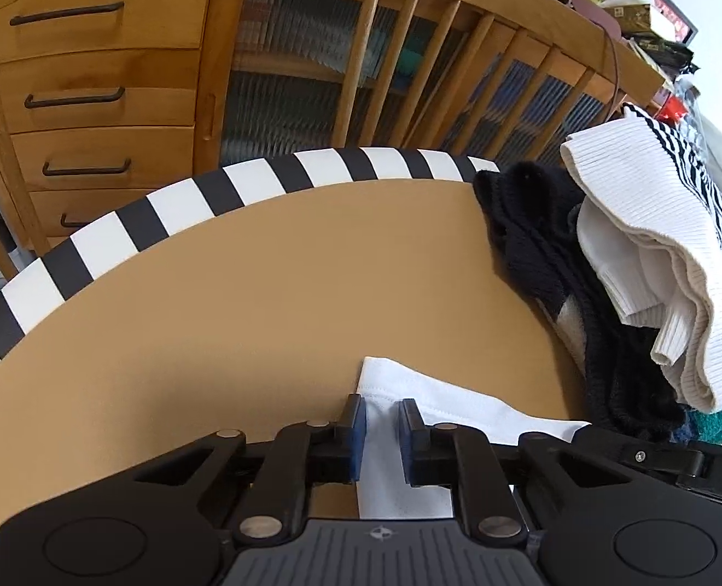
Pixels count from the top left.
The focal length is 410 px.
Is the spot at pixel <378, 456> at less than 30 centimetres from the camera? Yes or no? Yes.
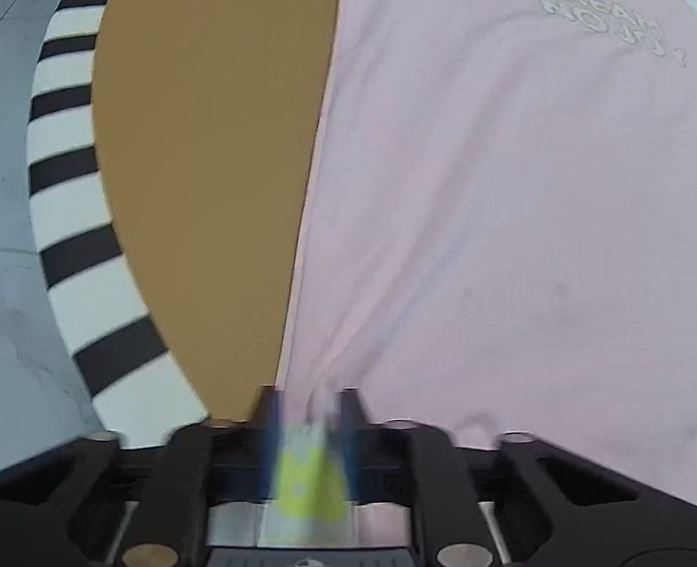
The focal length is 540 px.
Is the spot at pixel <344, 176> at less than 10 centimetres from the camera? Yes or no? No.
